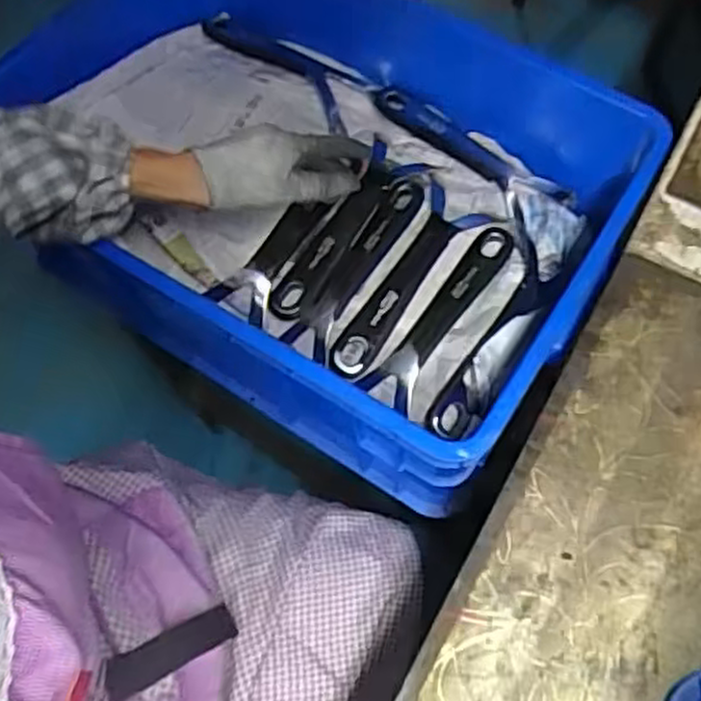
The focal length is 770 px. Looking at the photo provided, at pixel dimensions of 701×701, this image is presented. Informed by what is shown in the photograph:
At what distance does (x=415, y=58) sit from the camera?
70.7 centimetres

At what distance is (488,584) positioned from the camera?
0.446m

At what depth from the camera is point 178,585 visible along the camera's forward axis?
1.811 feet

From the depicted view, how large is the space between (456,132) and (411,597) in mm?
430

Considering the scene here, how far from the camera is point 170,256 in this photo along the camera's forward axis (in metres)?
0.680

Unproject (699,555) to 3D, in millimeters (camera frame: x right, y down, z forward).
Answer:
(205, 119, 446)

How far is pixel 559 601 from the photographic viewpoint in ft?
1.446

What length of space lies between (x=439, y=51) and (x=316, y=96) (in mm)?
137

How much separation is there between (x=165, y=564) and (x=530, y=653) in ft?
0.843

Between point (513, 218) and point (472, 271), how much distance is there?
78mm

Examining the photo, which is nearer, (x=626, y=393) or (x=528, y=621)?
(x=528, y=621)

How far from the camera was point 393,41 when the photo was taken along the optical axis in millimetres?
701

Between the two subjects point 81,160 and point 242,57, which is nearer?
point 81,160

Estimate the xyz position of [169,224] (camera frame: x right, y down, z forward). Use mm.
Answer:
(-155, -110, 668)

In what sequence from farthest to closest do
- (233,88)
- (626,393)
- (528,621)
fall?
(233,88) > (626,393) > (528,621)

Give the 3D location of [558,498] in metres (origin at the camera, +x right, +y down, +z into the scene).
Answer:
(0.125, 0.088, 0.462)

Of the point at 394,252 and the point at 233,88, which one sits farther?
the point at 233,88

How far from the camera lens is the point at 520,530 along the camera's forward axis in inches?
17.96

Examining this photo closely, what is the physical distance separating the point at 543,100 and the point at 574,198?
0.351ft

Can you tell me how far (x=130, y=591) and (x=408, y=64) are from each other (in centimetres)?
51.2

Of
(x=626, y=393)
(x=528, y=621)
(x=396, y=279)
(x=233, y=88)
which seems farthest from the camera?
(x=233, y=88)

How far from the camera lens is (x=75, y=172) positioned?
1.651 feet

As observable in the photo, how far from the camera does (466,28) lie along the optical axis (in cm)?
64.0
